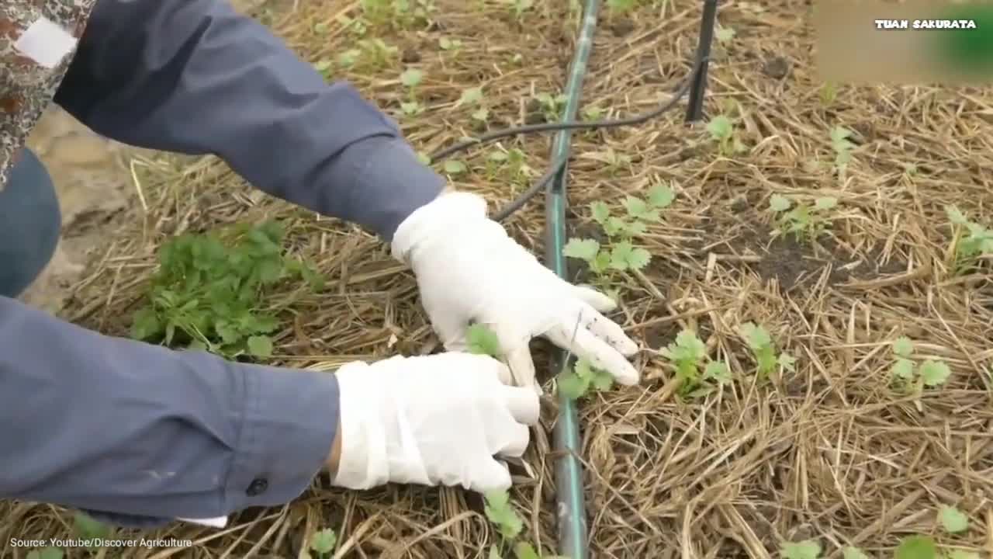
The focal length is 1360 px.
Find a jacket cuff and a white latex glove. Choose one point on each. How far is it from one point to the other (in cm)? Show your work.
Jacket cuff: at (281, 435), depth: about 90.2 cm
White latex glove: at (503, 289), depth: about 102.1 cm
Gap across the image: about 17.7 cm
Depth gap = 102.1 - 90.2 = 11.9 cm
Total distance = sqrt(gap across the image^2 + depth gap^2) = sqrt(17.7^2 + 11.9^2) = 21.3 cm
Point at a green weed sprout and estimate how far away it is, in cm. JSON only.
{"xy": [219, 292], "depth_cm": 107.7}
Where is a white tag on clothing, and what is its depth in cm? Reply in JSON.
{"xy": [46, 43], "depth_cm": 95.5}
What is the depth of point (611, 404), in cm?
102.2
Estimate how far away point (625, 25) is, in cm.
142.0
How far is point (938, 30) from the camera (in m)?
1.18
